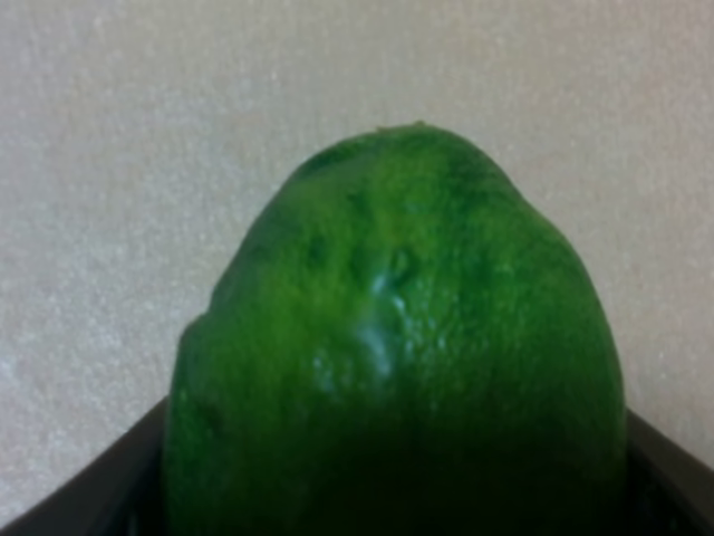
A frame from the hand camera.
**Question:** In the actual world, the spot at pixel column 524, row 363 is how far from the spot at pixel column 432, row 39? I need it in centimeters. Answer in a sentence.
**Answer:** Measured in 3D, the distance from the spot at pixel column 524, row 363 to the spot at pixel column 432, row 39 is 6.7 centimeters.

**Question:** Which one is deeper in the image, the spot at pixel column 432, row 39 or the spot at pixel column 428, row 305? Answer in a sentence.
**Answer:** Measured from the camera, the farther of the spot at pixel column 428, row 305 and the spot at pixel column 432, row 39 is the spot at pixel column 432, row 39.

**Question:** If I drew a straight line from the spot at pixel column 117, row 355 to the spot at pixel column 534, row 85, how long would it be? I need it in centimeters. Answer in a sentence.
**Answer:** The spot at pixel column 534, row 85 lies at a distance from the spot at pixel column 117, row 355 of about 9.2 centimeters.

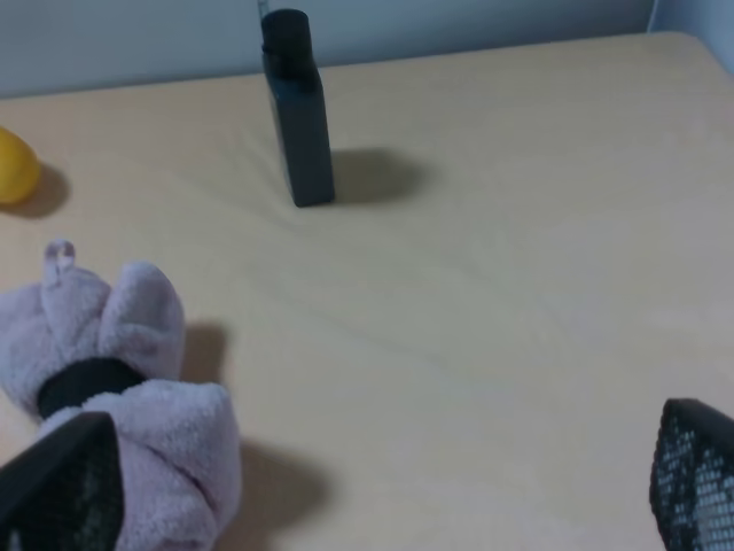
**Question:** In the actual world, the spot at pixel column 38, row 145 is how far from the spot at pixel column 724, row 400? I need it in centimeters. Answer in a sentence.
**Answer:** Measured in 3D, the distance from the spot at pixel column 38, row 145 to the spot at pixel column 724, row 400 is 55.9 centimeters.

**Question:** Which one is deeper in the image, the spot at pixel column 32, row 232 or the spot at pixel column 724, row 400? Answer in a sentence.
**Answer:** Measured from the camera, the farther of the spot at pixel column 724, row 400 and the spot at pixel column 32, row 232 is the spot at pixel column 32, row 232.

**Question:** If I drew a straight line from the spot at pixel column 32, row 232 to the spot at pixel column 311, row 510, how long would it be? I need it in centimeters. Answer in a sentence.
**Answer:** The spot at pixel column 311, row 510 lies at a distance from the spot at pixel column 32, row 232 of about 31.5 centimeters.

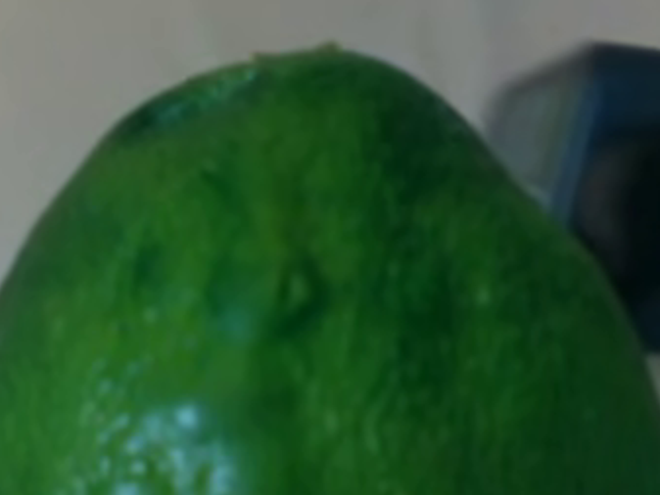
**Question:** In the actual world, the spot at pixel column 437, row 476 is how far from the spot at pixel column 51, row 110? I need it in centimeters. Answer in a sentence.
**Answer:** Measured in 3D, the distance from the spot at pixel column 437, row 476 to the spot at pixel column 51, row 110 is 28.4 centimeters.

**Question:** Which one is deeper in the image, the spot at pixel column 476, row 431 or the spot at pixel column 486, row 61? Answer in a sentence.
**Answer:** Measured from the camera, the farther of the spot at pixel column 486, row 61 and the spot at pixel column 476, row 431 is the spot at pixel column 486, row 61.

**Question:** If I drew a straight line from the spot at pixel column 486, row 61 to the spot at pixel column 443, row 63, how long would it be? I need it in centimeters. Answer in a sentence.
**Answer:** The spot at pixel column 443, row 63 lies at a distance from the spot at pixel column 486, row 61 of about 1.2 centimeters.

